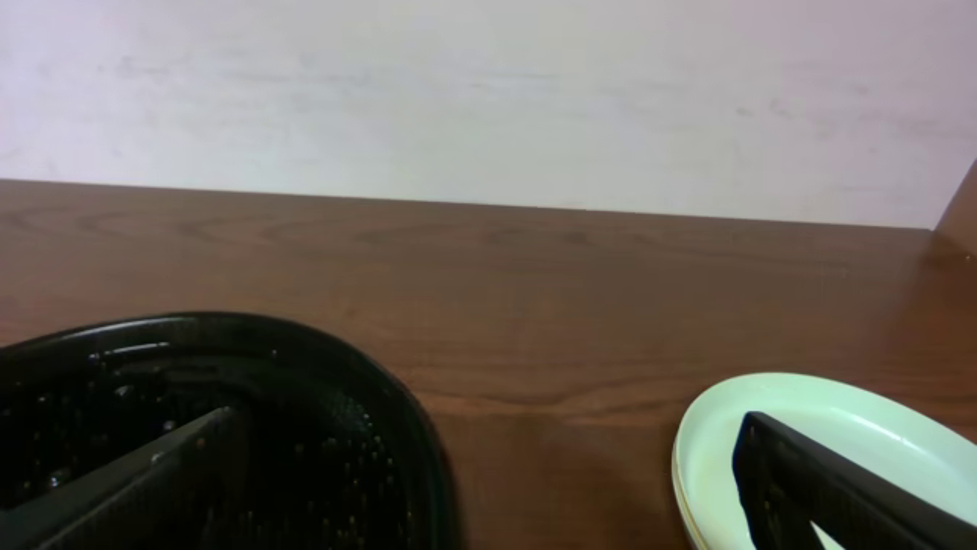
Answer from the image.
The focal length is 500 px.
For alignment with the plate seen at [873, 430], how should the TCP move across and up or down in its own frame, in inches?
Right: 9.5 inches; down: 5.6 inches.
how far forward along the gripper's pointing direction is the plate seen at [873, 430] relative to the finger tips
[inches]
Approx. 6.5 inches.
